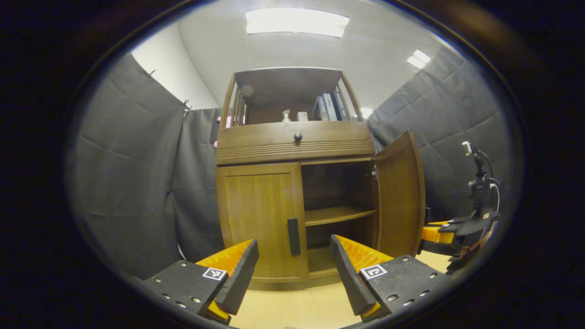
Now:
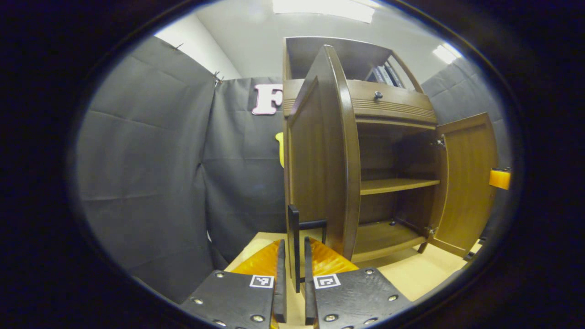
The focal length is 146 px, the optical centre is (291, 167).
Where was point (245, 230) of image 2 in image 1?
[212, 249]
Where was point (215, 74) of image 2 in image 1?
[185, 103]
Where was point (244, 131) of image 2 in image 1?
[205, 162]
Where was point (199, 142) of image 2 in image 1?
[168, 172]
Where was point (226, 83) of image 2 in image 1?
[193, 113]
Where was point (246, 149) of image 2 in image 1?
[207, 179]
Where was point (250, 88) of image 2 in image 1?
[213, 120]
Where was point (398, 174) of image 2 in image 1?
[343, 201]
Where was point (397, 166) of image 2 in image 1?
[343, 193]
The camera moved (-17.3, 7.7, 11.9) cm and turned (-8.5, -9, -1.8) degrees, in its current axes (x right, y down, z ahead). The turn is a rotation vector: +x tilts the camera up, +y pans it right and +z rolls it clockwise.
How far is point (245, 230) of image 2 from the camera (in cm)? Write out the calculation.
In image 1: (212, 249)
Lens distortion: too large to triangulate
Depth by eye ≈ 93.7 cm
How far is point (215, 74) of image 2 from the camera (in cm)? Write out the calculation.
In image 1: (185, 103)
Lens distortion: too large to triangulate
Depth by eye ≈ 104.7 cm
